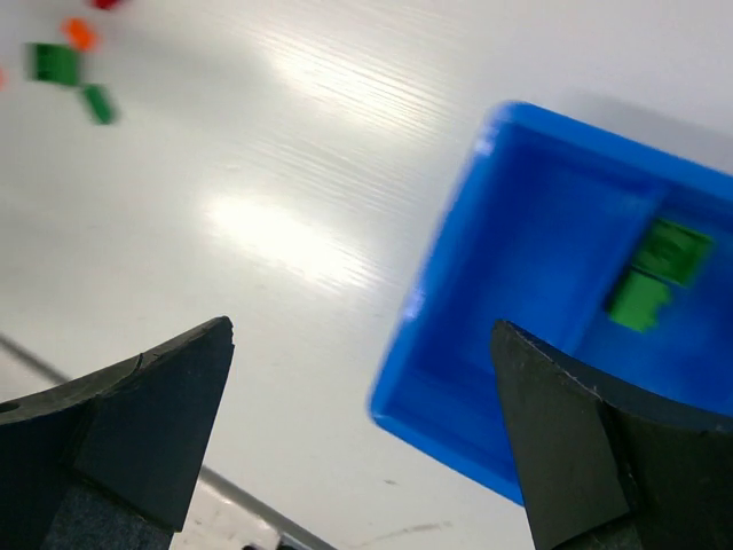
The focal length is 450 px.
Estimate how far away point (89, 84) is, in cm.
39.8
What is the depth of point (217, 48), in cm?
35.5
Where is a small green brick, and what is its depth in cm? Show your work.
Position in the image: (95, 94)
Edges: (91, 84), (107, 122)
Size in the image = √((107 − 91)² + (122 − 84)²) = 41 px
Actual size ≈ 3.4 cm
Distance from the camera = focal length × actual size / size in the image = 450 × 3.4 / 41 = 37.3 cm
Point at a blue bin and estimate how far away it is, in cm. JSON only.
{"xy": [558, 201], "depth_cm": 29.5}
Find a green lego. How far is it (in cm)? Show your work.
Position in the image: (639, 297)
Edges: (627, 326), (651, 278)
Size in the image = √((651 − 627)² + (326 − 278)²) = 54 px
Actual size ≈ 3.1 cm
Distance from the camera = focal length × actual size / size in the image = 450 × 3.1 / 54 = 25.8 cm
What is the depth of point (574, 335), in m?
0.253
